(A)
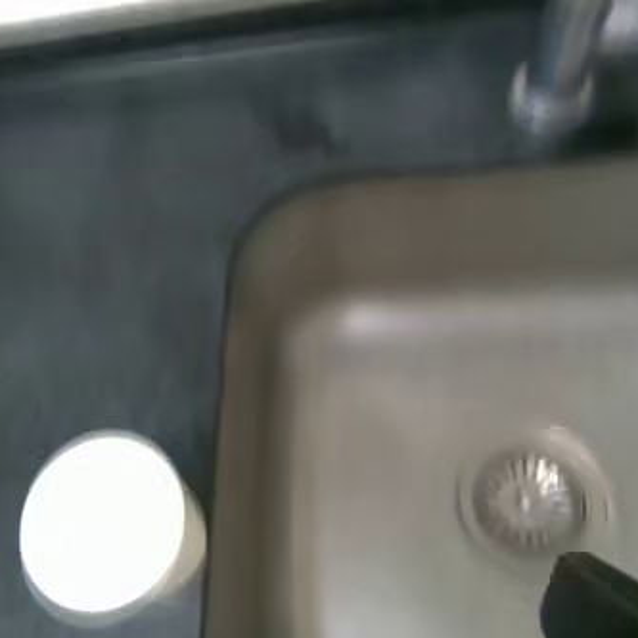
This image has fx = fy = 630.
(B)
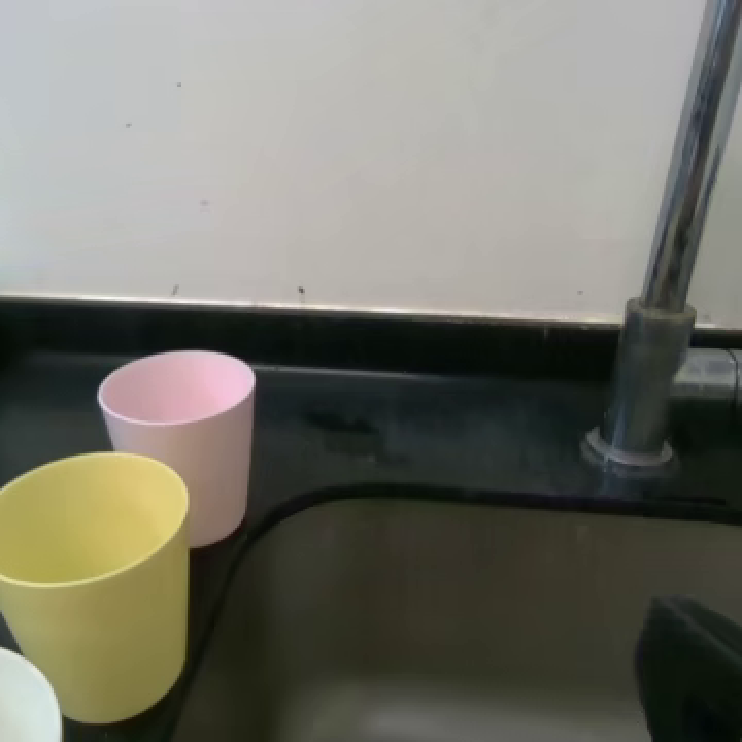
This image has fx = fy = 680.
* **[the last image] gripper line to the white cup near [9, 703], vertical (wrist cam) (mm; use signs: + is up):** -78
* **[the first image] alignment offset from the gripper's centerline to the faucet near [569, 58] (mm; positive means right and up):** [201, 53]
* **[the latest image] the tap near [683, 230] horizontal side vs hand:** right
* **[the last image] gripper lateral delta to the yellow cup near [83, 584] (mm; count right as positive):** -74
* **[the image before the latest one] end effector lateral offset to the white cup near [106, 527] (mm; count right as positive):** -62
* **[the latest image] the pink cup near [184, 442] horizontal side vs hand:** left
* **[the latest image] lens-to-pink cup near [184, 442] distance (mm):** 308
